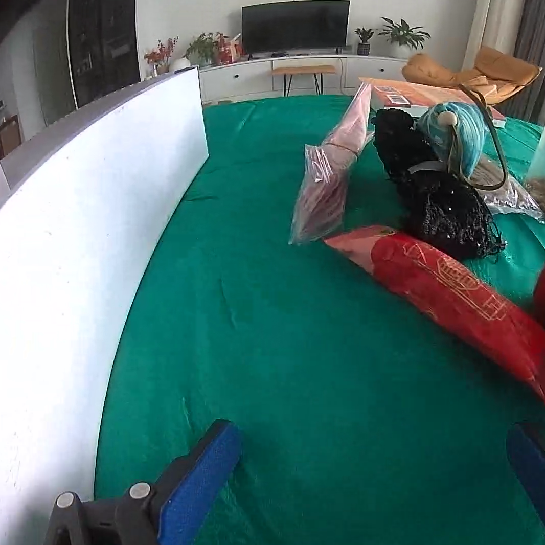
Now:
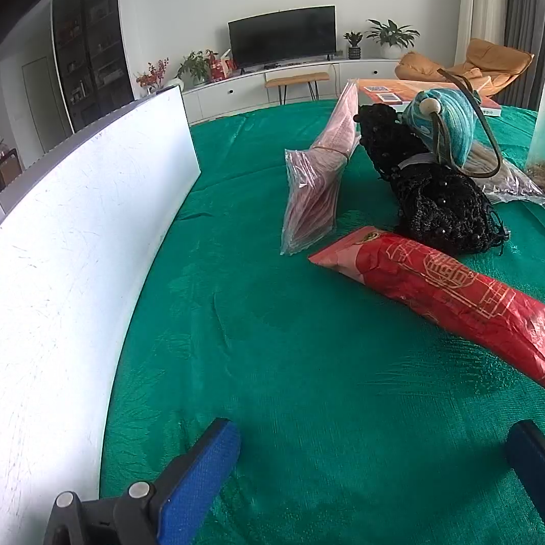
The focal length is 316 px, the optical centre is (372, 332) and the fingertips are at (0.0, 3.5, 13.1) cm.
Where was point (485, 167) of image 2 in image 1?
[488, 179]
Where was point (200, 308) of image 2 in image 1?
[206, 290]
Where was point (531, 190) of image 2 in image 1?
[529, 204]
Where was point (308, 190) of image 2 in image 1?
[322, 185]
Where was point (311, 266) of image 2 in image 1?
[318, 257]
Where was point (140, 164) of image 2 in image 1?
[152, 143]
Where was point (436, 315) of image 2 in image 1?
[437, 312]
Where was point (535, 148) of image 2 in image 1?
[536, 164]
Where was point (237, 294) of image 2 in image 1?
[244, 280]
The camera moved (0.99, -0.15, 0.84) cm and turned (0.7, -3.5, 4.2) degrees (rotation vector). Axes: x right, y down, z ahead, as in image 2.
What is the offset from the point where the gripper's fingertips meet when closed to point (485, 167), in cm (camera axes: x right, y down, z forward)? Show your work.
Same point in image 1: (488, 179)
Lens distortion: too large to triangulate
Depth by eye ~ 20.7 cm
Right of the camera ~ 8.7 cm
Down from the camera ~ -12.6 cm
From the fingertips = (right, down, depth) - fingertips = (8.7, -12.6, 20.7) - (0.0, 3.5, 13.1) = (8.7, -16.1, 7.6) cm
Between the fingers? no
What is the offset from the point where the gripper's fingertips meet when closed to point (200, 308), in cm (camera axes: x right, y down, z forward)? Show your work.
Same point in image 1: (206, 290)
Lens distortion: noticeable, but triangulation still works here
Without the rotation = (206, 290) rotated by (-0.7, 3.5, -4.2) degrees = (228, 306)
Disparity in x = 228 - 200 = 28 px
Pixels from centre = 228 - 372 = -144 px
Depth = (focal length * move right - pixels from centre * move ahead) / disparity = (316 * 0.99 - (-144) * 0.84) / 28 = (312.84 - (-120.96)) / 28 = 433.8 / 28 = 15.5 cm
Right of the camera ~ -9.5 cm
Down from the camera ~ -1.3 cm
From the fingertips = (right, down, depth) - fingertips = (-9.5, -1.3, 15.5) - (0.0, 3.5, 13.1) = (-9.5, -4.8, 2.4) cm
Between the fingers? no
